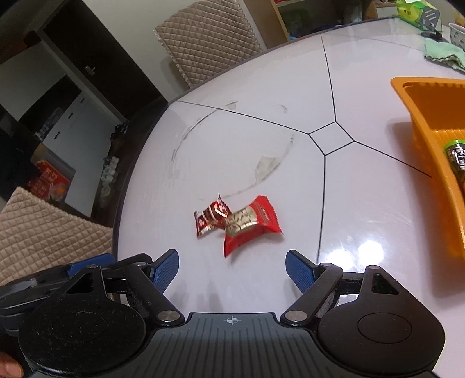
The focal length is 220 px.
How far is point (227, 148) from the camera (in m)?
0.322
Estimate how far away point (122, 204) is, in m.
0.382
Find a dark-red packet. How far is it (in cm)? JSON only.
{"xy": [255, 219], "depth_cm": 20.4}
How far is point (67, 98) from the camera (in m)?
1.828
